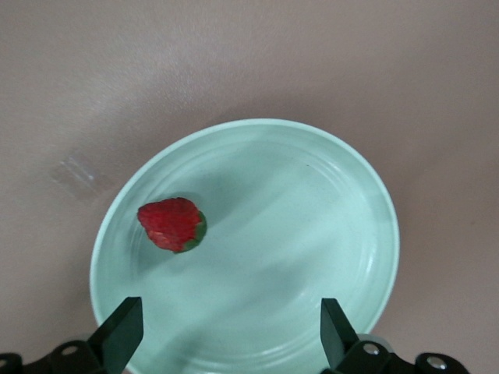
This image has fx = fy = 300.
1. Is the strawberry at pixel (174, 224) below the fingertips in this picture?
no
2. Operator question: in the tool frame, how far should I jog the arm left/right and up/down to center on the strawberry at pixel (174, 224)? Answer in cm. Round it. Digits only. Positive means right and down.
(-3, -4)
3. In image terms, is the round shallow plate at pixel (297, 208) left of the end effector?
no
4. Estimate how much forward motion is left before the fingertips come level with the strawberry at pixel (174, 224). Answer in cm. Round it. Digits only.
1
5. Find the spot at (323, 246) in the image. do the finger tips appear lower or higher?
lower
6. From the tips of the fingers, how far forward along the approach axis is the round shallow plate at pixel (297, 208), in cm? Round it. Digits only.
5
